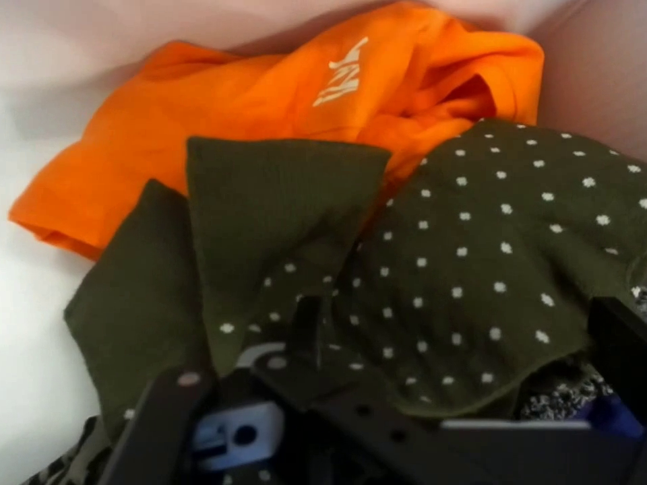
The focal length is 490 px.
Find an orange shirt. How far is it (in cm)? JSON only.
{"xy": [267, 101], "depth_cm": 19.7}
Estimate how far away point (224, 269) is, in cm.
16.2
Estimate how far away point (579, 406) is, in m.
0.200
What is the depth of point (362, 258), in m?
0.190
